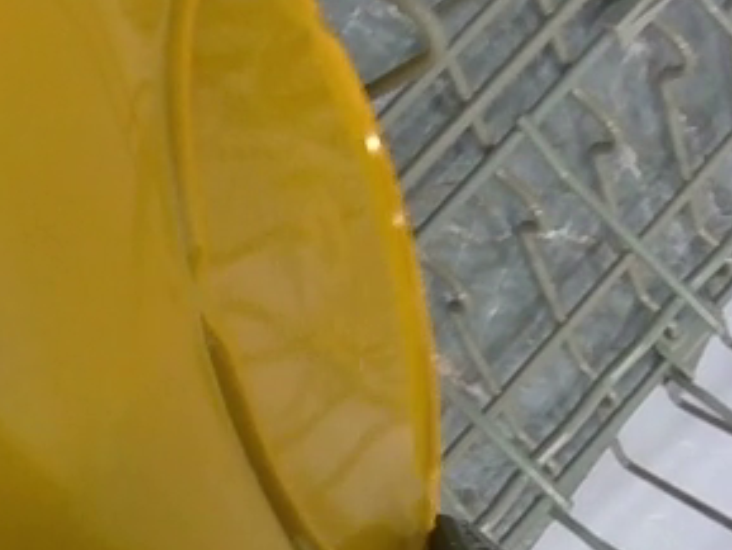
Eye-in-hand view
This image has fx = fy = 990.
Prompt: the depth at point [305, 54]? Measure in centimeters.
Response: 13.1 cm

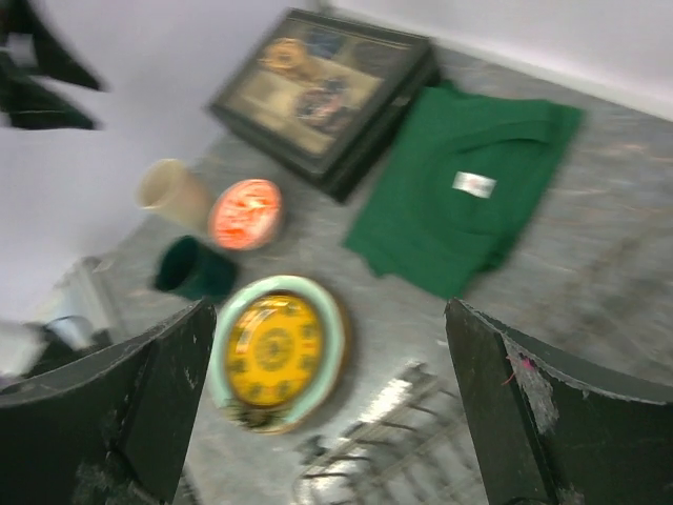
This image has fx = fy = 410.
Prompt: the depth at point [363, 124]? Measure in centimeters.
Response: 54.5 cm

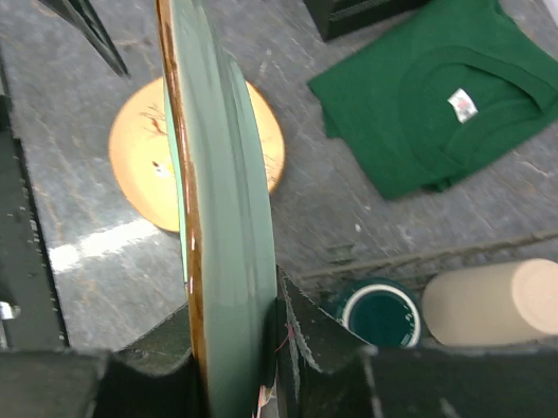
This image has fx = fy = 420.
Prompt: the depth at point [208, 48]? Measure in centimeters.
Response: 8.4 cm

